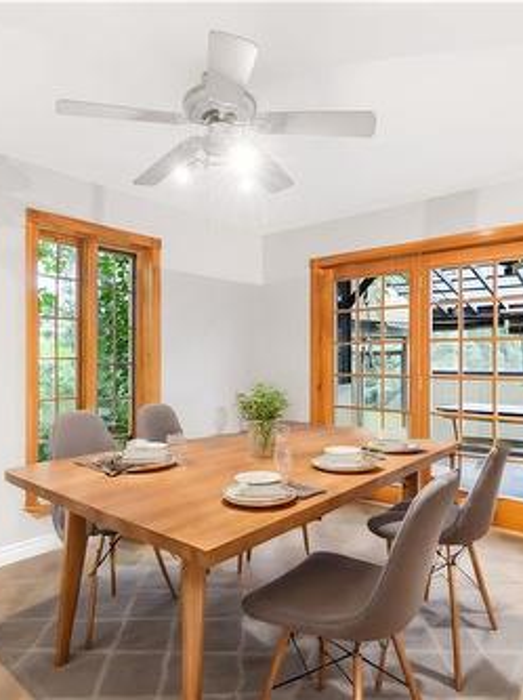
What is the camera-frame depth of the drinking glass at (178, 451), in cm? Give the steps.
Opposite edges: (175, 434), (183, 465)
Physical size across the view ≈ 15.5 cm
Size in pixels = √((183 − 175)² + (465 − 434)²) = 32 px
Focal length ≈ 490 px
Distance from the camera = focal length × physical size / size in pixels = 490 × 15.5 / 32 = 237.3 cm
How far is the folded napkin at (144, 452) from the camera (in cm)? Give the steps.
Opposite edges: (122, 452), (172, 452)
Physical size across the view ≈ 20.4 cm
Size in pixels = 172 − 122 = 50 px
Distance from the camera = focal length × physical size / size in pixels = 490 × 20.4 / 50 = 199.9 cm
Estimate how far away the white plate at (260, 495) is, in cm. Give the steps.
Opposite edges: (222, 497), (297, 495)
Physical size across the view ≈ 22.9 cm
Size in pixels = √((297 − 222)² + (497 − 495)²) = 75 px
Distance from the camera = focal length × physical size / size in pixels = 490 × 22.9 / 75 = 149.6 cm
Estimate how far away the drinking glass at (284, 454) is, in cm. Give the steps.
Opposite edges: (284, 428), (284, 481)
Physical size across the view ≈ 19.6 cm
Size in pixels = 481 − 428 = 53 px
Distance from the camera = focal length × physical size / size in pixels = 490 × 19.6 / 53 = 181.2 cm
